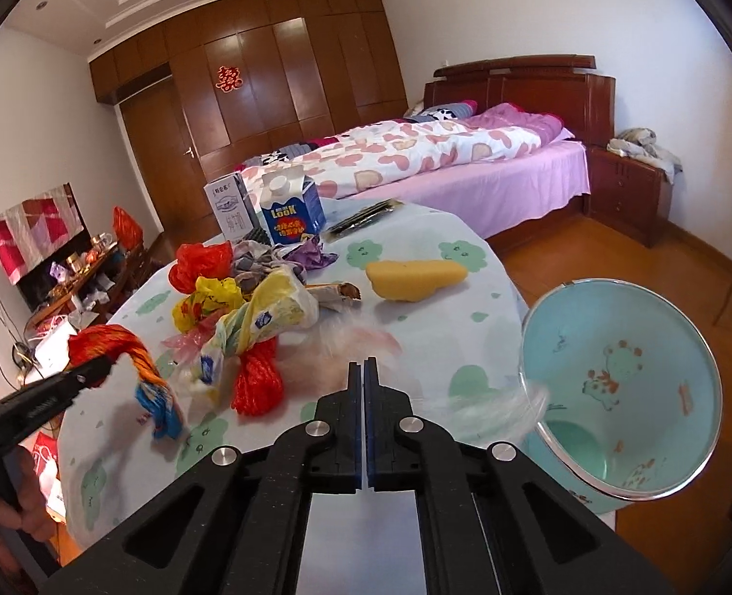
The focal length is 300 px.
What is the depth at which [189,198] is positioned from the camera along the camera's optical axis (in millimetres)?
3189

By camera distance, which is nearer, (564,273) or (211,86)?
(564,273)

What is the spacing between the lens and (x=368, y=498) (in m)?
0.129

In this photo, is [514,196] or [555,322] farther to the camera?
[514,196]

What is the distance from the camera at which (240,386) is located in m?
0.193

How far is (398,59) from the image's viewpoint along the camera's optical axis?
290.8 centimetres

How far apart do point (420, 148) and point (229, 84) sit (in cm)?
271.5

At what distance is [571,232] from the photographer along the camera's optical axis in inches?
54.24

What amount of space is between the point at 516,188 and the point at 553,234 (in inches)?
17.36

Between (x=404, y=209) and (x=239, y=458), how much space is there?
0.396 meters

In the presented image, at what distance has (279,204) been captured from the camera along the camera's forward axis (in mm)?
406

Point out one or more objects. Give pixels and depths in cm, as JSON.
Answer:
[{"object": "bed", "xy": [458, 170], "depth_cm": 111.3}, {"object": "red plastic bag", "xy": [201, 265], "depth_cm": 25.9}, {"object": "dark flat wrapper", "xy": [366, 216], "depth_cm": 40.9}, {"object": "yellow sponge", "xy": [414, 277], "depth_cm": 24.1}, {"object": "yellow bag", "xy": [206, 303], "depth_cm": 24.7}, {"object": "pale twisted bag", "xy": [264, 315], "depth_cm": 18.8}]

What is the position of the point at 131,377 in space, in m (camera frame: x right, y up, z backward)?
(-0.260, -0.091, -0.249)

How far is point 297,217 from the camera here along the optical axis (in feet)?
1.372

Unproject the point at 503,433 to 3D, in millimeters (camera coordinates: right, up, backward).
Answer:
(80, -78, -147)

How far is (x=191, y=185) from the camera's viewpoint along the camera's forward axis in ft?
10.248

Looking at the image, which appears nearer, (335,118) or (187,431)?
(187,431)

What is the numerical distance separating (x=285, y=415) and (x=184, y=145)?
3.921 m
